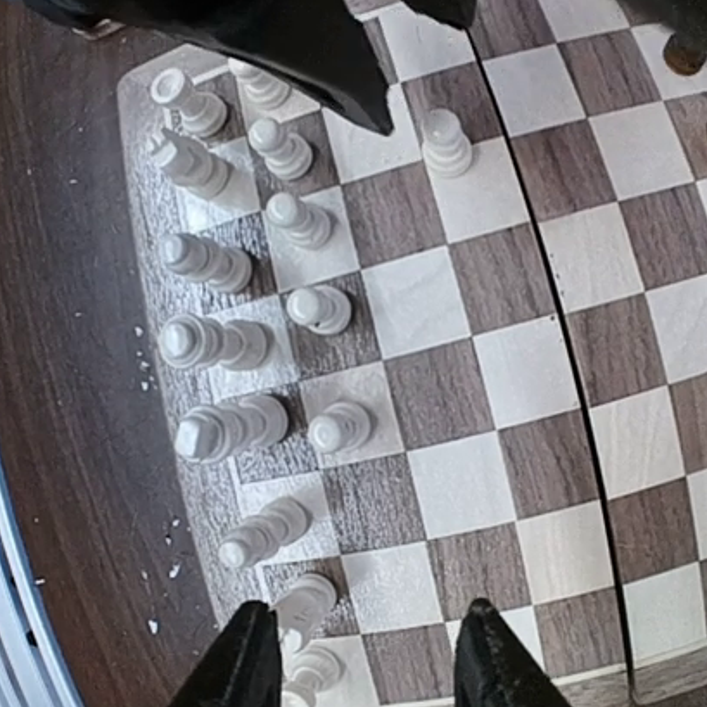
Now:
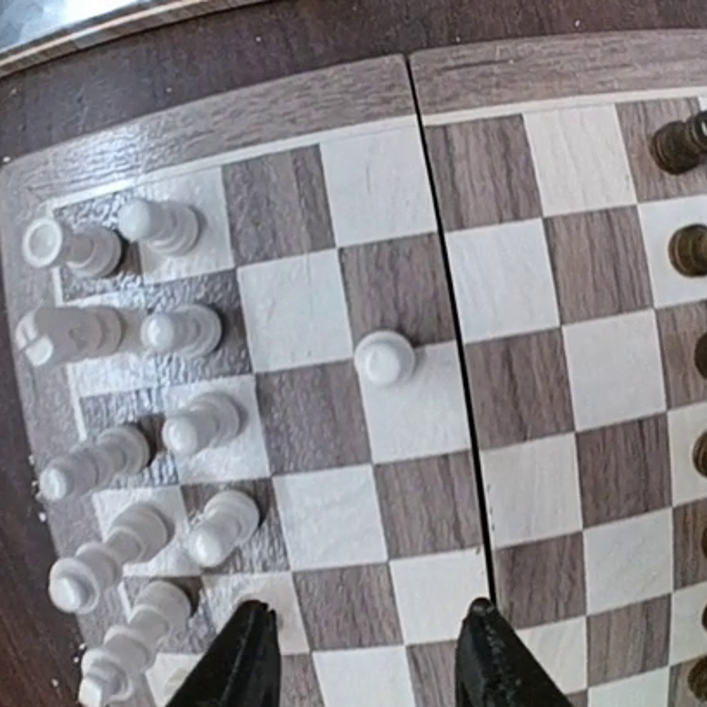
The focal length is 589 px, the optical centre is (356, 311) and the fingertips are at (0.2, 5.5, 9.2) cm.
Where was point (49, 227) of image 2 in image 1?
[173, 75]
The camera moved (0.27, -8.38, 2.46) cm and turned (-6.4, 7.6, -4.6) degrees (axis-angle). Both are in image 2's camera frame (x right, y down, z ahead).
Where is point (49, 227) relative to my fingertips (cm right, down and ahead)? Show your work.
Match in image 1: (173, 75)
Lens distortion: too large to triangulate
Depth by eye ≈ 13.9 cm
Right of the camera ≈ -8.1 cm
Down from the camera ≈ -2.2 cm
From the fingertips = (right, down, depth) − fingertips = (-8.1, -2.2, 13.9) − (0.2, 5.5, 9.2) = (-8.3, -7.7, 4.7) cm
Would the fingertips close on that exact spot? no
